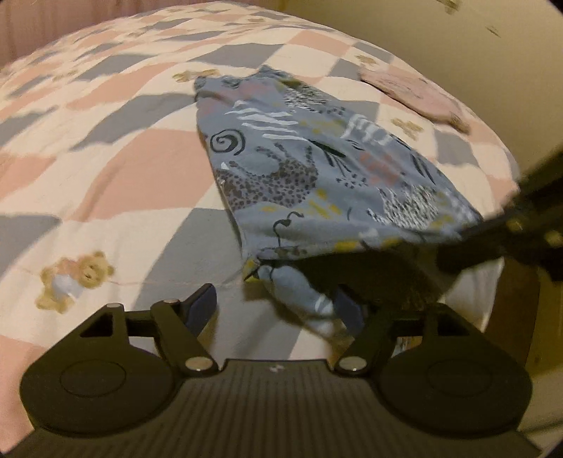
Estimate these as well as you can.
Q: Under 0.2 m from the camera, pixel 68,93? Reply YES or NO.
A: NO
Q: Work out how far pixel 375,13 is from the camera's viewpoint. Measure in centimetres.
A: 128.4 cm
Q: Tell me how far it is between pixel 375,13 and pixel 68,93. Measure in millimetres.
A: 1890 mm
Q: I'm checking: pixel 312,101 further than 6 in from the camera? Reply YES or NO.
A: YES
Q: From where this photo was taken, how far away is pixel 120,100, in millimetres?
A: 319 mm
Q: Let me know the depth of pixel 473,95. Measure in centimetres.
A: 114.1 cm
